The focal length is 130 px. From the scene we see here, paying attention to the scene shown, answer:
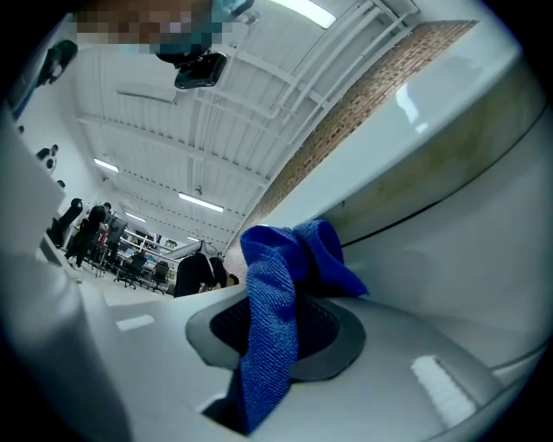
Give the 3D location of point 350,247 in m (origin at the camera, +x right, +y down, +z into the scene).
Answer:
(0.067, 0.026, 0.110)

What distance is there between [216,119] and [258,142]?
2.669 feet

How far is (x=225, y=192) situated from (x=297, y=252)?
3.434 metres

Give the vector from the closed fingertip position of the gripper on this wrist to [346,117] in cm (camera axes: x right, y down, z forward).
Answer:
(60.5, -94.4, 78.7)

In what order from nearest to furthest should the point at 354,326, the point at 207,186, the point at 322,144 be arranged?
the point at 354,326
the point at 322,144
the point at 207,186

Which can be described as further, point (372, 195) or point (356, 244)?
point (356, 244)

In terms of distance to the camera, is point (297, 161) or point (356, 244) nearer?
point (356, 244)

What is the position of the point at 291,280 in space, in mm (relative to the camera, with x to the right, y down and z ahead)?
(9, 40, 82)

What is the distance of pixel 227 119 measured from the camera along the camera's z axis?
1.724 metres

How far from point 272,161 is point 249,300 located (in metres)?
2.581

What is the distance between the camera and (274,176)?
2295 millimetres

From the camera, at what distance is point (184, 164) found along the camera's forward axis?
244.7 centimetres

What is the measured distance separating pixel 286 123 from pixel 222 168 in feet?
4.981

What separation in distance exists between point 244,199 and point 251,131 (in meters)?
1.812

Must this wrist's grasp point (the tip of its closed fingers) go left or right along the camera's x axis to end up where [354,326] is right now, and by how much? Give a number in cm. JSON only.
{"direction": "right", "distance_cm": 4.2}

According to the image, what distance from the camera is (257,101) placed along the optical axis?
1422 mm

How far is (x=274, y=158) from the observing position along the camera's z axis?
230.8 cm

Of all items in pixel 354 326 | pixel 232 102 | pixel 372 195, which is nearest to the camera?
pixel 354 326

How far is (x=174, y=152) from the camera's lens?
218.0cm

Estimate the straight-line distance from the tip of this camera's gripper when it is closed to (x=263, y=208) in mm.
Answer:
2123

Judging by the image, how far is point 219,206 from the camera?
3.151 meters

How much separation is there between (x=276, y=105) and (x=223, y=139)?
113.7cm

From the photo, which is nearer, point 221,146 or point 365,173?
point 365,173

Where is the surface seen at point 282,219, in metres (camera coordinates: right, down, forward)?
(0.006, 0.000, 0.151)

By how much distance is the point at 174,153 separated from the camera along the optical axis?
2.190m

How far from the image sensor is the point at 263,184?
2672 mm

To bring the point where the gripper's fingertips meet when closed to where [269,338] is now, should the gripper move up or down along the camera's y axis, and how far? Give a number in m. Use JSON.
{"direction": "down", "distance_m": 0.018}
